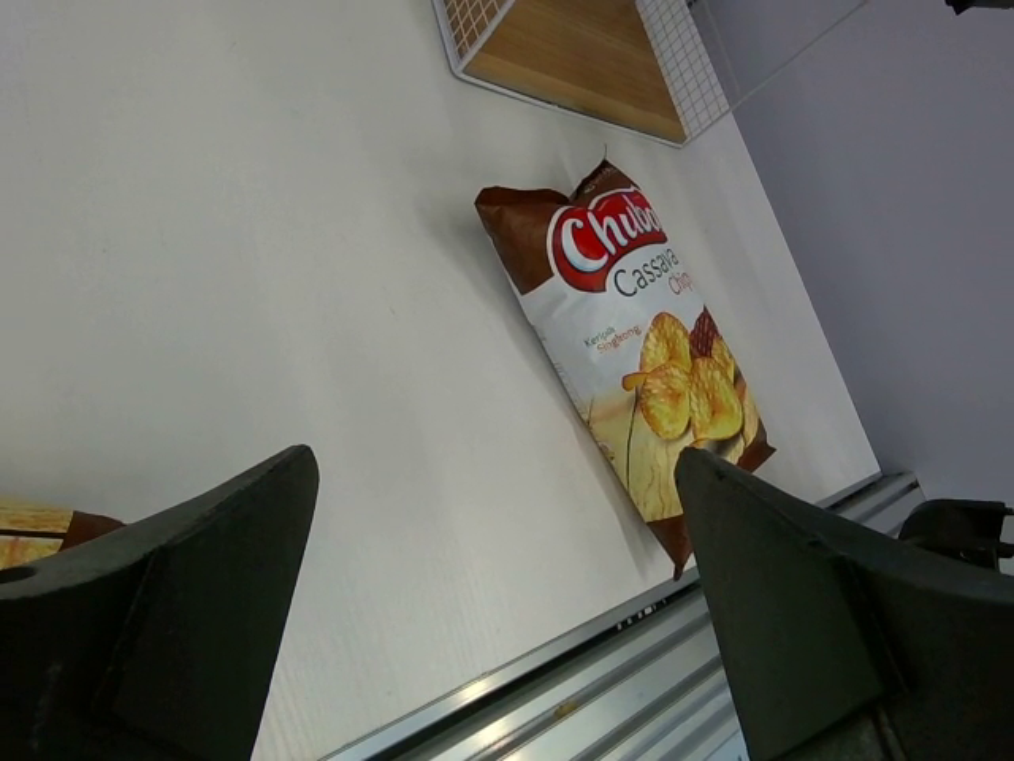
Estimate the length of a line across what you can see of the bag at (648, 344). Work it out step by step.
Actual span: about 11.6 cm
Edges: (567, 389), (707, 313)
Apparent span = sqrt((707 - 567)^2 + (389 - 313)^2) = 159 px
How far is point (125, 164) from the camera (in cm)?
30.6
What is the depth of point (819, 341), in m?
0.719
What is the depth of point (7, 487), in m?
0.238
